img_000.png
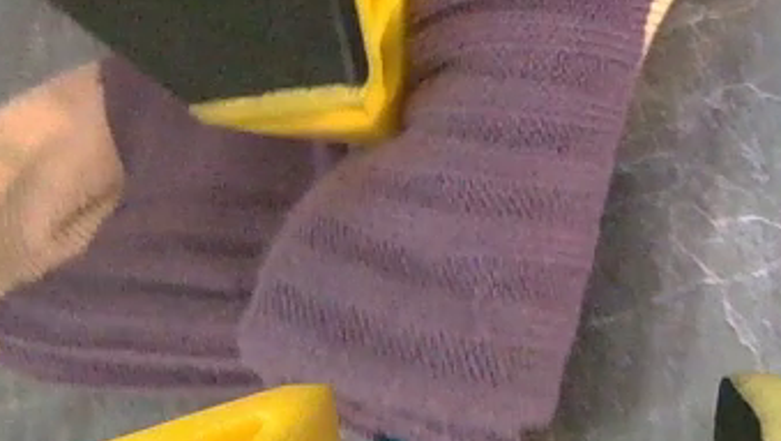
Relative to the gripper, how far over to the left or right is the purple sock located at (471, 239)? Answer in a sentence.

The lateral move that lines the hand up with the purple sock located at (471, 239) is 8 mm to the left.

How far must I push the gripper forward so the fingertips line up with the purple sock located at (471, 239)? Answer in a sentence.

The approach depth from the fingertips to the purple sock located at (471, 239) is about 47 mm.

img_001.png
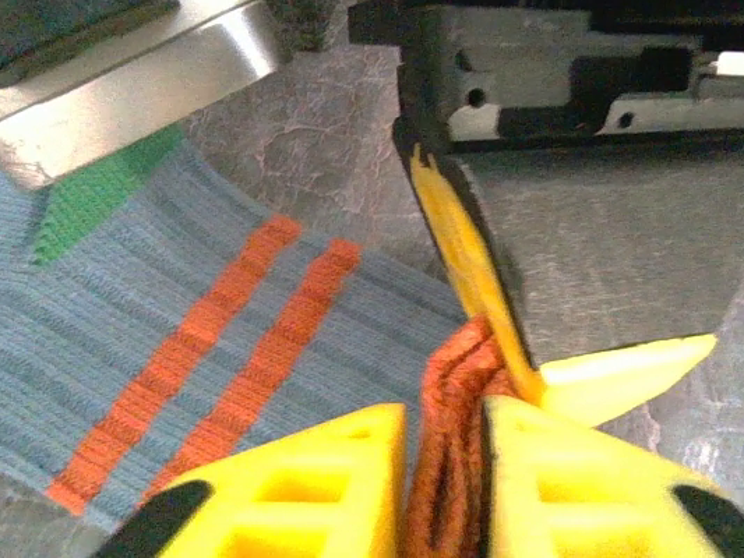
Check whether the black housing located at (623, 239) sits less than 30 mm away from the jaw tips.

No

